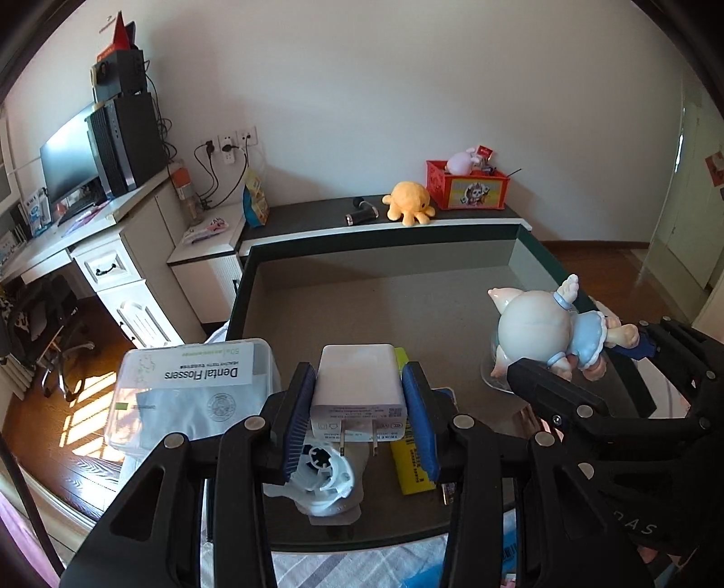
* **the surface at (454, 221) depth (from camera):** 100.4 centimetres
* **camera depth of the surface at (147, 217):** 73.6 centimetres
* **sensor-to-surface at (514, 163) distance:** 114.8 centimetres
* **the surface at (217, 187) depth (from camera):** 104.8 centimetres
